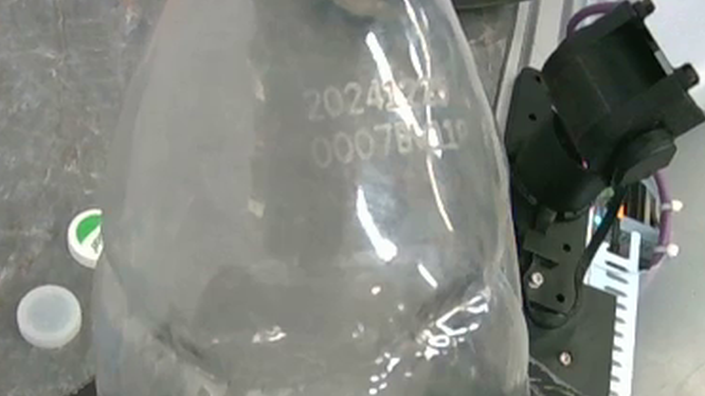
In this photo, the way the bottle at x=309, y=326 must go, left or right, to reach the cap at x=48, y=313 is left.
toward the bottle, the camera-relative depth direction for the cap at x=48, y=313: closer
